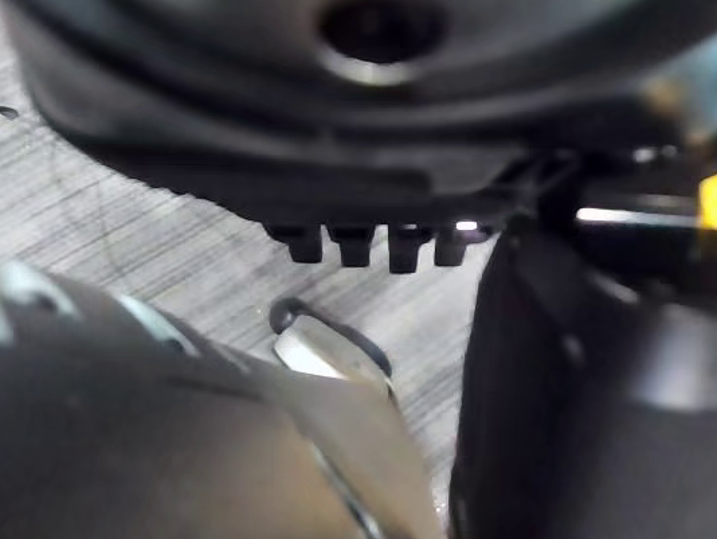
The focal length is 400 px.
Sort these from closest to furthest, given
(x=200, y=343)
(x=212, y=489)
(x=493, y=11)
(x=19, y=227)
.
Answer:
(x=493, y=11) → (x=212, y=489) → (x=200, y=343) → (x=19, y=227)

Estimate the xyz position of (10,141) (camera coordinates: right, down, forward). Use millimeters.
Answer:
(-465, -170, 553)

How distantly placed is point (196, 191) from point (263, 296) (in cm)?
52.4

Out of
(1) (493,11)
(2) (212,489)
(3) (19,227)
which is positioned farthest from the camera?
(3) (19,227)

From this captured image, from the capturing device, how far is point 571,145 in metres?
0.050

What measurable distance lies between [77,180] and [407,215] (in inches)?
24.76

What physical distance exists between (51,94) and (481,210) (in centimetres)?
6.4

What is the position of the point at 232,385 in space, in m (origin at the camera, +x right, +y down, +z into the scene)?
(-0.030, 0.028, 0.096)

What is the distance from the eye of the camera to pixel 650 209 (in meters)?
0.048

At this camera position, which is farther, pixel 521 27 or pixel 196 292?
pixel 196 292

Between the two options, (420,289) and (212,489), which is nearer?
(212,489)

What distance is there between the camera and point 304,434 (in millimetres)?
108

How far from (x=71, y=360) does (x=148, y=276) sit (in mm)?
553

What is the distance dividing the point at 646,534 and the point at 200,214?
1.941 ft

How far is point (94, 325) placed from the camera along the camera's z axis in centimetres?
7.9

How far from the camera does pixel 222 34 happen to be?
0.146ft

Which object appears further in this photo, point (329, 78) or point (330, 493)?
point (330, 493)

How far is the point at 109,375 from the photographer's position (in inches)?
2.82

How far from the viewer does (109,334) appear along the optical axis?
8.0 cm

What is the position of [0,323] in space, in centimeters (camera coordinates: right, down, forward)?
(-5.8, 0.9, 6.6)

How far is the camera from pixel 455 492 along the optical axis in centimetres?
6.9

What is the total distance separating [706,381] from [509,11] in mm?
44

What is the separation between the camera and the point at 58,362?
0.067 meters
